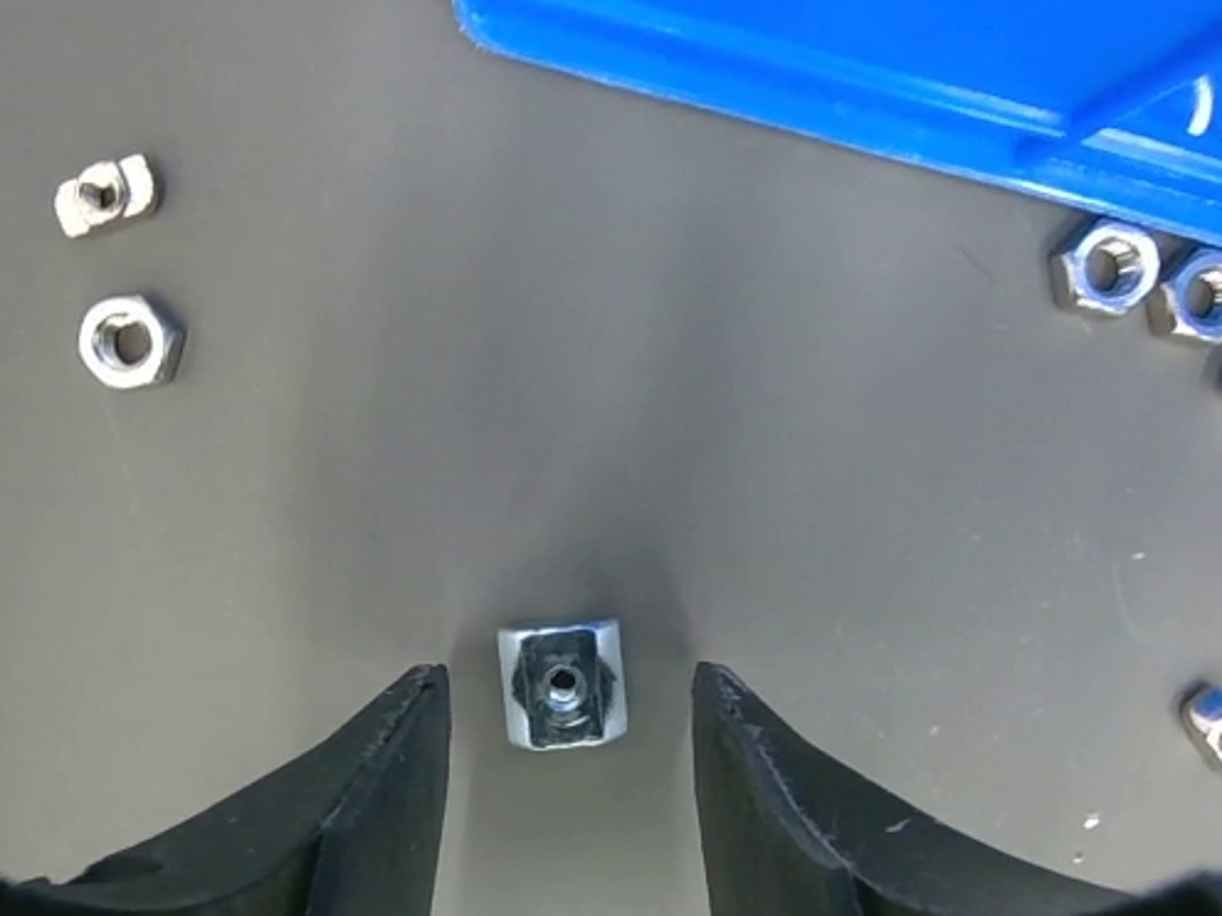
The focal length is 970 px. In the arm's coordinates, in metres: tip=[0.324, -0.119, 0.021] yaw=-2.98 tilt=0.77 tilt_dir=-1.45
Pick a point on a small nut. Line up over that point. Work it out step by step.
Small nut: at (129, 341)
Spot straight below the gripper: (566, 682)
Offset right in the picture: about -0.067 m
Offset up in the picture: about 0.054 m
Picture right, in the arm's axes = (cos(yaw), sin(yaw)) = (cos(-2.98), sin(-2.98)) = (-0.987, -0.161)
Picture up, in the arm's axes = (-sin(yaw), cos(yaw)) = (0.161, -0.987)
Move = offset right * picture right + offset up * picture up = -0.067 * (-0.987, -0.161) + 0.054 * (0.161, -0.987) = (0.075, -0.043) m
Target = tip + move = (0.324, -0.119) + (0.075, -0.043) = (0.399, -0.162) m
Distance to move = sqrt(0.075^2 + (-0.043)^2) = 0.086 m
Lined up to begin with (within 0.02 m)? 0.086 >= 0.02, so no
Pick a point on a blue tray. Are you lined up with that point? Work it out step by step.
Blue tray: at (1094, 124)
Spot straight below the gripper: (566, 682)
Offset right in the picture: about 0.069 m
Offset up in the picture: about 0.078 m
Picture right, in the arm's axes = (cos(yaw), sin(yaw)) = (cos(-2.98), sin(-2.98)) = (-0.987, -0.161)
Picture up, in the arm's axes = (-sin(yaw), cos(yaw)) = (0.161, -0.987)
Move = offset right * picture right + offset up * picture up = 0.069 * (-0.987, -0.161) + 0.078 * (0.161, -0.987) = (-0.056, -0.088) m
Target = tip + move = (0.324, -0.119) + (-0.056, -0.088) = (0.268, -0.207) m
Distance to move = sqrt((-0.056)^2 + (-0.088)^2) = 0.104 m
Lined up (within 0.02 m)? 0.104 >= 0.02, so no
